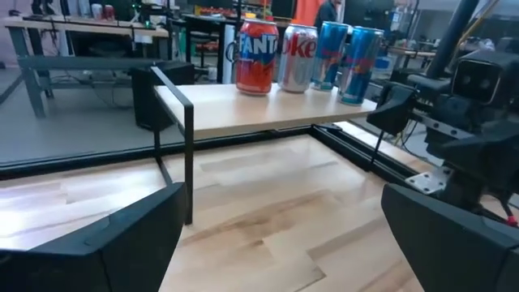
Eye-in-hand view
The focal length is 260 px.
Is the Fanta seen at (x=257, y=57) too wide to be grasped by fingers that can open only to 4 in?
A) No B) Yes
A)
Looking at the gripper camera image, is the Diet Coke seen at (x=296, y=58) narrower than 1.3 in?
A) Yes B) No
B)
